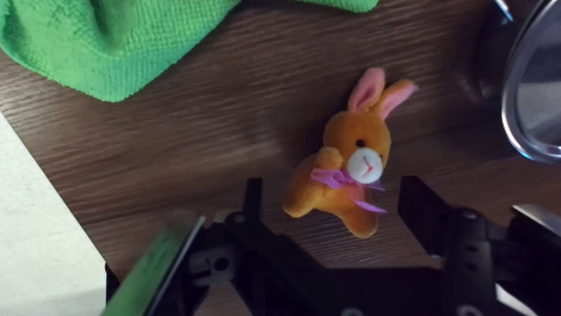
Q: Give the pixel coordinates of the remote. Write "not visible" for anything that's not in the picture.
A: not visible
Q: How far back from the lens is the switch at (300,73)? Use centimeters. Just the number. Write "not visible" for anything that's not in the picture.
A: not visible
